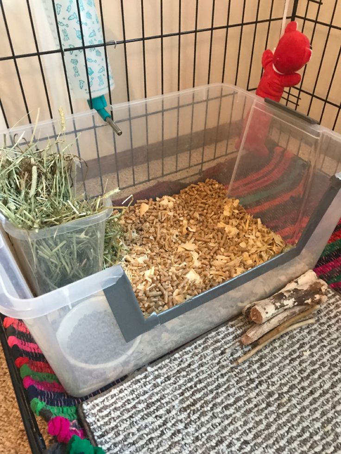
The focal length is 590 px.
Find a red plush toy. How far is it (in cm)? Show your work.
Pixel: (276, 83)
Edge pixels: (247, 150), (296, 23)
Apparent span = √((296 - 247)² + (150 - 23)²) = 136 px
Actual span ≈ 24.6 cm
Distance from the camera = focal length · actual span / apparent span = 590 · 24.6 / 136 = 106.7 cm
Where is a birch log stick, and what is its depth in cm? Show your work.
Pixel: (289, 297)
Edge pixels: (247, 316), (325, 282)
Apparent span = √((325 - 247)² + (316 - 282)²) = 85 px
Actual span ≈ 14.0 cm
Distance from the camera = focal length · actual span / apparent span = 590 · 14.0 / 85 = 97.2 cm
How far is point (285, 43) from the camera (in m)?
1.015
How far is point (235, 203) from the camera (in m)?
1.186
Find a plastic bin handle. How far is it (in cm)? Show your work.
Pixel: (291, 111)
Edge pixels: (264, 99), (318, 124)
Apparent span = √((318 - 264)² + (124 - 99)²) = 60 px
Actual span ≈ 10.4 cm
Distance from the camera = focal length · actual span / apparent span = 590 · 10.4 / 60 = 102.3 cm
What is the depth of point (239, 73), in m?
1.359
